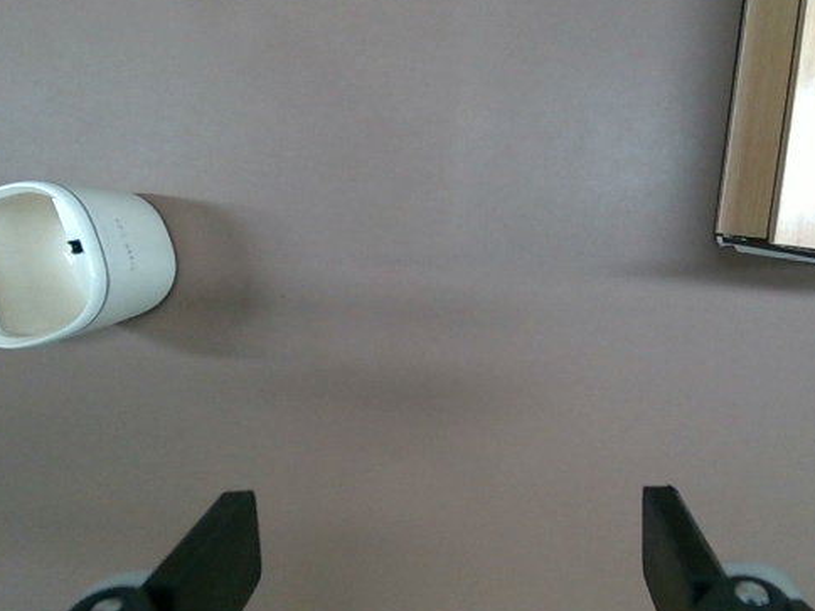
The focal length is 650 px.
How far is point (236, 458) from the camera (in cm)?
66.1
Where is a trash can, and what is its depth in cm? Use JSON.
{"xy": [54, 261], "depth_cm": 58.3}
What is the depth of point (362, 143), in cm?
62.6
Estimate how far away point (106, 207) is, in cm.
55.7
